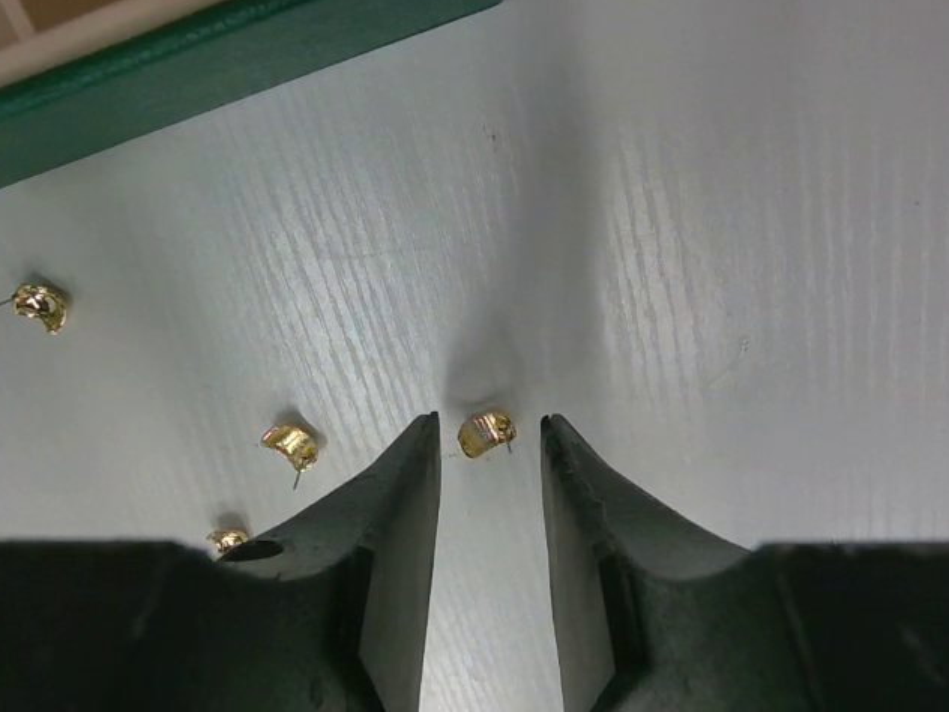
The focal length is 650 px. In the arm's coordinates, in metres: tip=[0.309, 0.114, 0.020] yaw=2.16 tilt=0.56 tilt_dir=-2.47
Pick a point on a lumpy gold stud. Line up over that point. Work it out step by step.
Lumpy gold stud: pixel (485, 434)
Spot straight below the gripper: (491, 404)
Gap right in the image ≈ -0.001 m
Gap up in the image ≈ -0.008 m
Image right, in the arm's axes = (cos(yaw), sin(yaw)) = (cos(2.16), sin(2.16)) = (-0.556, 0.831)
Image up, in the arm's axes = (-sin(yaw), cos(yaw)) = (-0.831, -0.556)
Move = gap right × image right + gap up × image up = -0.001 × (-0.556, 0.831) + (-0.008) × (-0.831, -0.556) = (0.007, 0.004) m
Target = tip + move = (0.309, 0.114) + (0.007, 0.004) = (0.316, 0.118) m
Length of the move = √(0.007² + 0.004²) = 0.008 m
Lined up before the move (within 0.02 m)? 0.008 < 0.02, so yes
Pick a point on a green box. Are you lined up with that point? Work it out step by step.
Green box: pixel (207, 59)
Spot straight below the gripper: (491, 404)
Gap right in the image ≈ -0.037 m
Gap up in the image ≈ 0.074 m
Image right, in the arm's axes = (cos(yaw), sin(yaw)) = (cos(2.16), sin(2.16)) = (-0.556, 0.831)
Image up, in the arm's axes = (-sin(yaw), cos(yaw)) = (-0.831, -0.556)
Move = gap right × image right + gap up × image up = -0.037 × (-0.556, 0.831) + 0.074 × (-0.831, -0.556) = (-0.041, -0.072) m
Target = tip + move = (0.309, 0.114) + (-0.041, -0.072) = (0.268, 0.042) m
Length of the move = √((-0.041)² + (-0.072)²) = 0.083 m
Lined up (within 0.02 m)? 0.083 ≥ 0.02, so no
